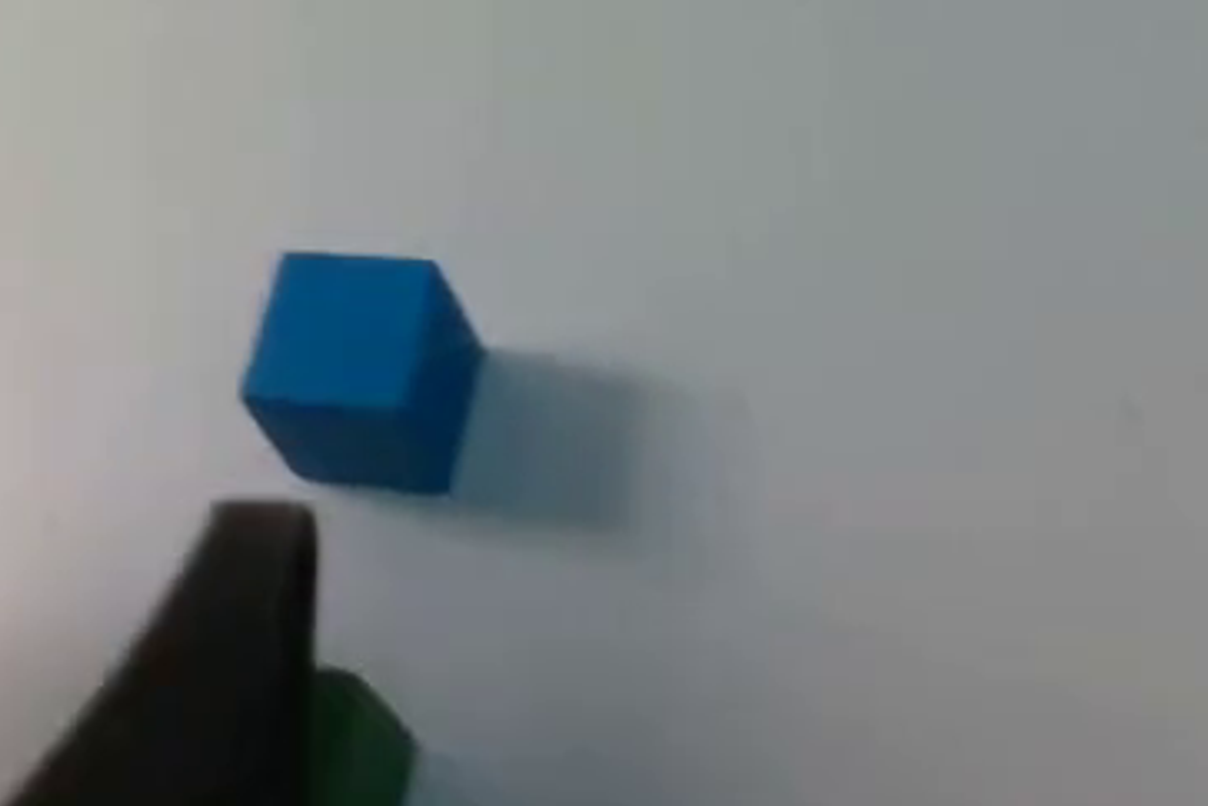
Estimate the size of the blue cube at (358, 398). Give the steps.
Real size: about 7.2 cm
Opposite edges: (346, 487), (379, 256)
Size in pixels = sqrt((379 - 346)^2 + (487 - 256)^2) = 233 px
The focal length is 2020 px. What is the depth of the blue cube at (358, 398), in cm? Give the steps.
Distance = focal length * real size / size in pixels = 2020 * 7.2 / 233 = 62.4 cm
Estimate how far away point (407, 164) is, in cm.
67.9
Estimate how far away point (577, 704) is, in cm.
54.8
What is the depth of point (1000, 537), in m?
0.540
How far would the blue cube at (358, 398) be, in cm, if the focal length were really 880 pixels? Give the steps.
Distance = focal length * real size / size in pixels = 880 * 7.2 / 233 = 27.2 cm
